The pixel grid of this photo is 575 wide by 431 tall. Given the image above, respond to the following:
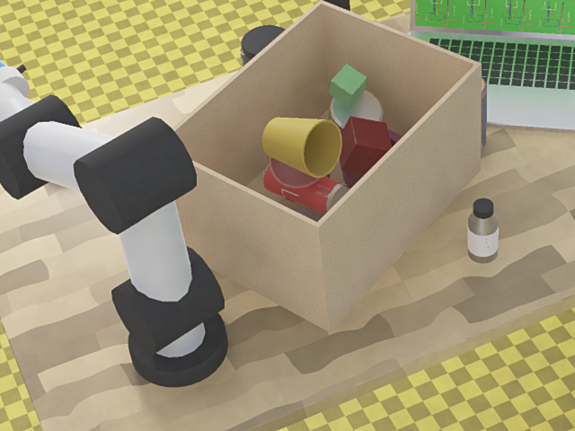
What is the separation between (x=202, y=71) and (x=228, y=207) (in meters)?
1.828

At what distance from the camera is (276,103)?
7.247ft

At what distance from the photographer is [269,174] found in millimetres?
2120

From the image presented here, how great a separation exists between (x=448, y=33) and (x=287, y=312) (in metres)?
0.671

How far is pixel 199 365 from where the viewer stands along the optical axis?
194.9 cm

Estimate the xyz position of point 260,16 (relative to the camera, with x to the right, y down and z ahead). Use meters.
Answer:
(-0.074, -0.558, 3.901)

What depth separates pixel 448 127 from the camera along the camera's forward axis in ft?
6.749

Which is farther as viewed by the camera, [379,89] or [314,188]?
[379,89]

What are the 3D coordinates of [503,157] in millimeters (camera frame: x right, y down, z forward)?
(346, -93, 2231)

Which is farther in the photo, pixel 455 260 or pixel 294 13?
pixel 294 13

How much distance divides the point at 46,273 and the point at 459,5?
0.856 m

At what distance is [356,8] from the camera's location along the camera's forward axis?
3.886 metres

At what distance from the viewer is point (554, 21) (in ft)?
7.855

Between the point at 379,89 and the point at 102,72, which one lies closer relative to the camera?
the point at 379,89

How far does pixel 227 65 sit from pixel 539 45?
4.895 feet

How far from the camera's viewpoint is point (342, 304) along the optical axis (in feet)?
6.592

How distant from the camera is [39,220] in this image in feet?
7.315

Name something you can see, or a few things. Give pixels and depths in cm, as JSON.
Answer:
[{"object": "bottle", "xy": [482, 232], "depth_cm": 202.9}, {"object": "cup", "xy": [304, 144], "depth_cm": 197.3}]
